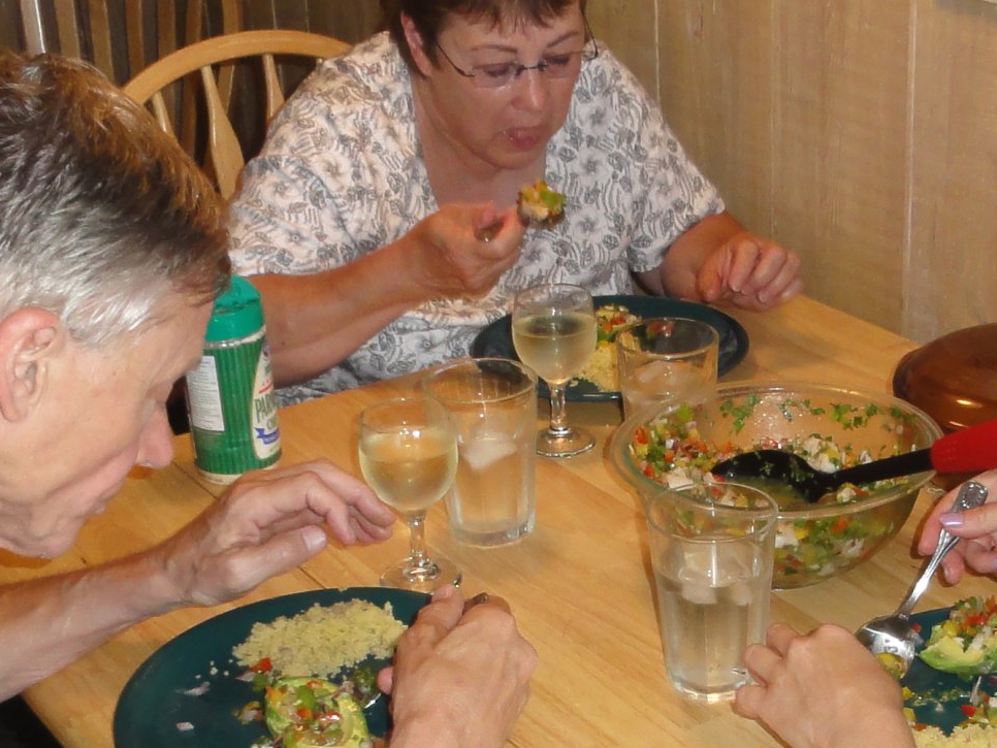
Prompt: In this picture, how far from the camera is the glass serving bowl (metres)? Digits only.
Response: 2.08

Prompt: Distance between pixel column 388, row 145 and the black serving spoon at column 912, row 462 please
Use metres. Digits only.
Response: 0.80

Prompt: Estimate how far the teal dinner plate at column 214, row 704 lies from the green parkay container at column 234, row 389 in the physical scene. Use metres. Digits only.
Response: 0.38

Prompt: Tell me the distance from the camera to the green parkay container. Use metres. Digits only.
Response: 2.06

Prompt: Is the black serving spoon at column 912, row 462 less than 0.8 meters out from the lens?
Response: No.

